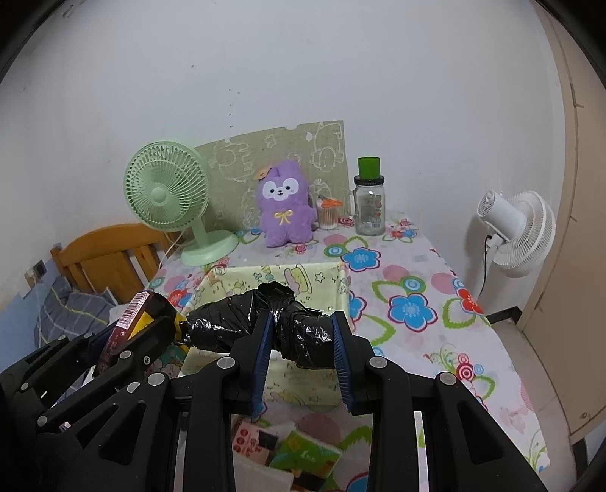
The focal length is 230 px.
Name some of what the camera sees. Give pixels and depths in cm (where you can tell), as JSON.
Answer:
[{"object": "packets", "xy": [299, 450], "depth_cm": 15.5}, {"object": "tissue pack", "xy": [127, 327], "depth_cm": 10.7}, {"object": "yellow fabric bin", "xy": [273, 278]}]

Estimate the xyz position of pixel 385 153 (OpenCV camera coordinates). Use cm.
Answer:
(23.3, -29.3, 57.2)

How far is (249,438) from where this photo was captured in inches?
7.09

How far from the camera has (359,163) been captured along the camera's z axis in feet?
1.57

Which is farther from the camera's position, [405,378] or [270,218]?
[270,218]

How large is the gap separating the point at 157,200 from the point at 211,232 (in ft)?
0.84

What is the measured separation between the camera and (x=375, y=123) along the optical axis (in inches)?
20.89

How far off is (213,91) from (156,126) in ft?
0.67

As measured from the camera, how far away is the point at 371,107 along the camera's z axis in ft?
1.66

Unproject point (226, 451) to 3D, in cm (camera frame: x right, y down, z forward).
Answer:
(-1.9, 4.9, 4.2)

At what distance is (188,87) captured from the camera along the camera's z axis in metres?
0.47

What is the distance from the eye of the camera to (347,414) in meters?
0.21

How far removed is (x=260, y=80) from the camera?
472 mm

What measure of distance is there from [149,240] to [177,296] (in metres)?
0.37

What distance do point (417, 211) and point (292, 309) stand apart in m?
0.67

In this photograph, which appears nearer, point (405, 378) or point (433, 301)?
point (405, 378)

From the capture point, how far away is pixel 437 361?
24.1 centimetres

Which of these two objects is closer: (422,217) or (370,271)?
(370,271)
